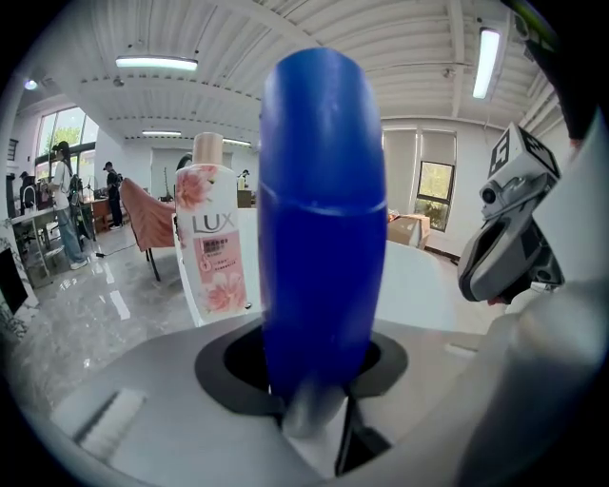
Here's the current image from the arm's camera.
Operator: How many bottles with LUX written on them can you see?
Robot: You can see one bottle with LUX written on it.
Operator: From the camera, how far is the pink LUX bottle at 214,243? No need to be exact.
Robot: 14 cm
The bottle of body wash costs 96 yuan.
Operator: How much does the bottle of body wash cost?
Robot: 96 yuan
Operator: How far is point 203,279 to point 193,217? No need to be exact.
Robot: 7 cm
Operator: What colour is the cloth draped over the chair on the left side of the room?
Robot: The cloth is a pinkish-red colour.
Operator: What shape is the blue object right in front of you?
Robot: Roughly cylindrical, with a rounded top
